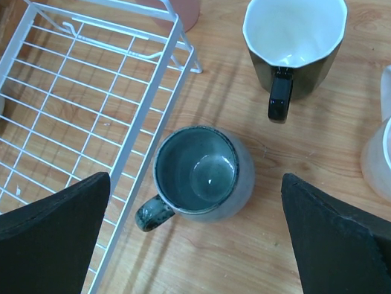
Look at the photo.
Say the depth of the grey-green mug at (203, 171). Answer in cm. Use a full sentence. -> From the lens, the grey-green mug at (203, 171) is about 33.9 cm away.
So is the point at (353, 39) further from the camera than 50 cm, would you say? Write 1 for yes and 0 for no. -> 0
Out of the point at (68, 287) and the black mug at (294, 33), which is closer in? Use a full sentence. -> Of the point at (68, 287) and the black mug at (294, 33), the one in front from the camera's view is the point at (68, 287).
Who is nearer to the camera, the point at (172, 157) or the point at (58, 246)? Use a full sentence. -> From the camera's viewpoint, the closer of the point at (172, 157) and the point at (58, 246) is the point at (58, 246).
depth check: the point at (292, 67) beyond the point at (296, 160)? Write 1 for yes and 0 for no. -> 0
Distance of the point at (362, 160) from the lens, in cm? Tell me briefly. -> The depth of the point at (362, 160) is 27.6 cm.
The black mug at (294, 33) and the grey-green mug at (203, 171): distance, in cm? Use a full sentence. -> In the real scene, the black mug at (294, 33) and the grey-green mug at (203, 171) are separated by 18.1 cm, point to point.
